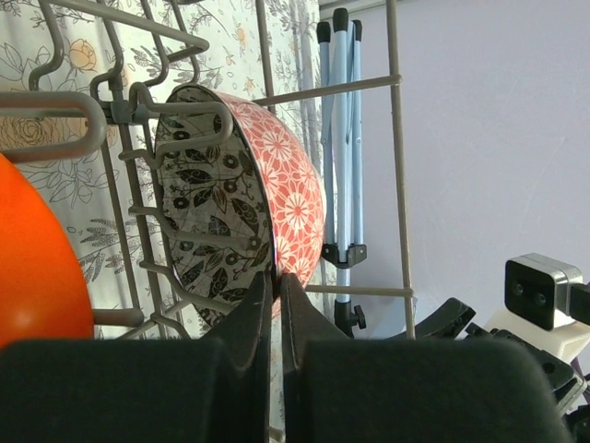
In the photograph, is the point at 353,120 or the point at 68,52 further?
the point at 353,120

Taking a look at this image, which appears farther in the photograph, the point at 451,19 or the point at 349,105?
the point at 451,19

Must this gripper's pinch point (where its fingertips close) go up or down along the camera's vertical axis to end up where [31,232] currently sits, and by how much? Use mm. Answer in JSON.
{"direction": "up", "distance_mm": 18}

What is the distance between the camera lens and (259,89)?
0.421 metres

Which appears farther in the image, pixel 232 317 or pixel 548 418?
pixel 232 317

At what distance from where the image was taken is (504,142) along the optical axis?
621 mm

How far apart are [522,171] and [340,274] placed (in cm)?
33.2

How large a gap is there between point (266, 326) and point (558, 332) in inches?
9.67

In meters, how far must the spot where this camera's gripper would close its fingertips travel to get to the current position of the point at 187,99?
0.086

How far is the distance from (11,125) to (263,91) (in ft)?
0.914

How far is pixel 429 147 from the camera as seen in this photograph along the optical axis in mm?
663

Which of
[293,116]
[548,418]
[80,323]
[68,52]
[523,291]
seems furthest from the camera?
[293,116]

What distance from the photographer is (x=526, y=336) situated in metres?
0.267

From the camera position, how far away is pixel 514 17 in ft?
1.882

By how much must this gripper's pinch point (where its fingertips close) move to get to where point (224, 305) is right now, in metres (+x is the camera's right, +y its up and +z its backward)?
(-0.027, -0.018, -0.032)

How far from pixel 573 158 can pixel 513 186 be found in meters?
0.087

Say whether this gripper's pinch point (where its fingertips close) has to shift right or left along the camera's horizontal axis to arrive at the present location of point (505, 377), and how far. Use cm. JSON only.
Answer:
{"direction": "right", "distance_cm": 2.3}

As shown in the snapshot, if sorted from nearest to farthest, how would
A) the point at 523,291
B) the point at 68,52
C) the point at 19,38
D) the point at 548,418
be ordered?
the point at 548,418 → the point at 19,38 → the point at 68,52 → the point at 523,291

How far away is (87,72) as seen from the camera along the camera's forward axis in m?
0.223

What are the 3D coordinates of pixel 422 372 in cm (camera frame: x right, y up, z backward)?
(1.1, -1.3, -3.3)

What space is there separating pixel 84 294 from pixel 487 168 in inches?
26.11

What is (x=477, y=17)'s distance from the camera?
0.589m

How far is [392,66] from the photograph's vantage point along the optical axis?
19.0 cm

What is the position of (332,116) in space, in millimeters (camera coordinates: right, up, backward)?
(50, 141, -536)

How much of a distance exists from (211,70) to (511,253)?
565 mm

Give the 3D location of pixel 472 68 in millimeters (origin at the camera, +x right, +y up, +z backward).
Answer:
(271, 233, -611)

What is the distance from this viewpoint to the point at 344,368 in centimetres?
3.3
